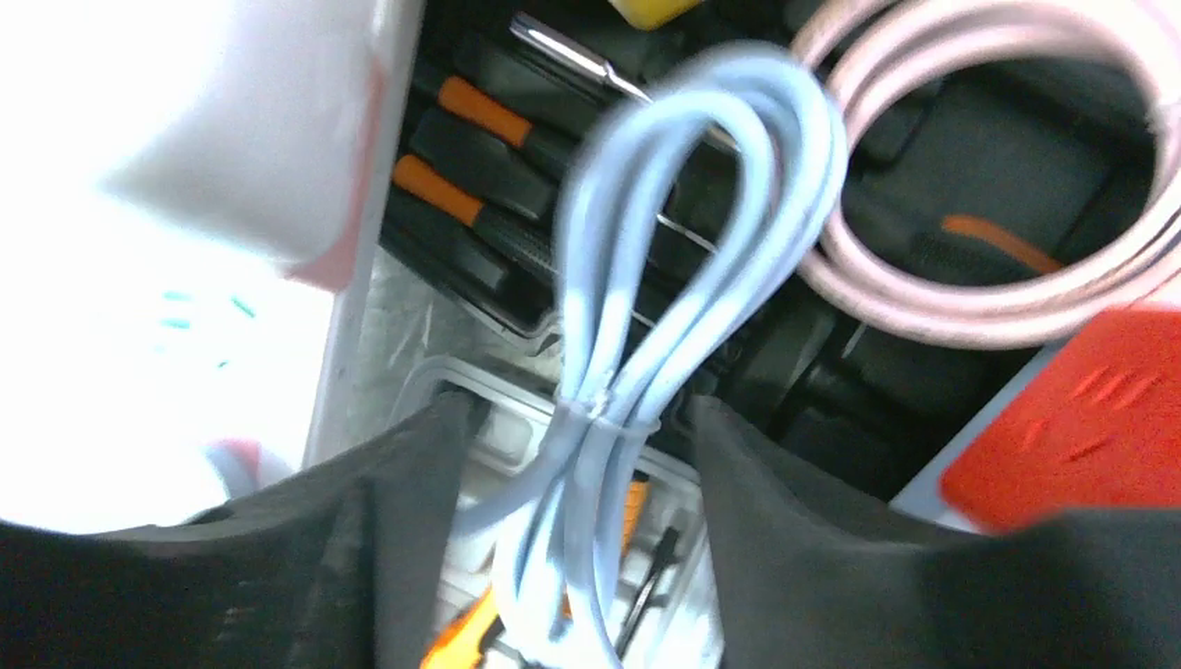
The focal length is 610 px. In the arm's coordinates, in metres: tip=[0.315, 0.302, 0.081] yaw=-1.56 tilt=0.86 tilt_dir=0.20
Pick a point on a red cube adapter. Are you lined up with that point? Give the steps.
Red cube adapter: pixel (1075, 449)
Where the gripper would land, going straight down: (582, 405)
Error right in the image ~ 0.103 m
Error up in the image ~ -0.003 m
Image right, in the arm's axes = (cos(yaw), sin(yaw)) = (cos(-1.56), sin(-1.56)) = (0.011, -1.000)
Image up, in the arm's axes = (-sin(yaw), cos(yaw)) = (1.000, 0.011)
Move = error right * image right + error up * image up = 0.103 * (0.011, -1.000) + (-0.003) * (1.000, 0.011) = (-0.002, -0.103) m
Goal = tip + move = (0.315, 0.302) + (-0.002, -0.103) = (0.313, 0.199) m
Distance to move = sqrt((-0.002)**2 + (-0.103)**2) = 0.103 m
Lined up (within 0.02 m)? 0.103 >= 0.02, so no
